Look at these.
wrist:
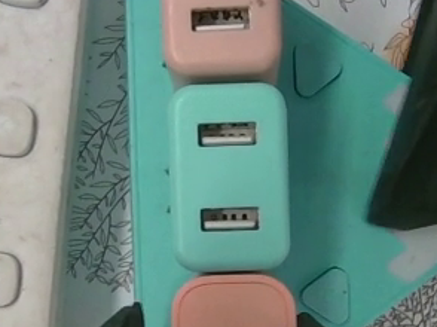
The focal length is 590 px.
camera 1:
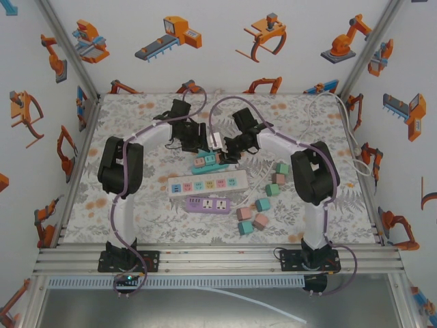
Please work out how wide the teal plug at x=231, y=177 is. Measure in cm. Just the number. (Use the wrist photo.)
2.6
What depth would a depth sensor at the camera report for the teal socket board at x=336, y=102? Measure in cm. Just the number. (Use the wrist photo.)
16.6
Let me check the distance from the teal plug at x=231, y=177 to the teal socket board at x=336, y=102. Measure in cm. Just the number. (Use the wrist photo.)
5.7
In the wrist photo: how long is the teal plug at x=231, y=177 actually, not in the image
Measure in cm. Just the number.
4.0
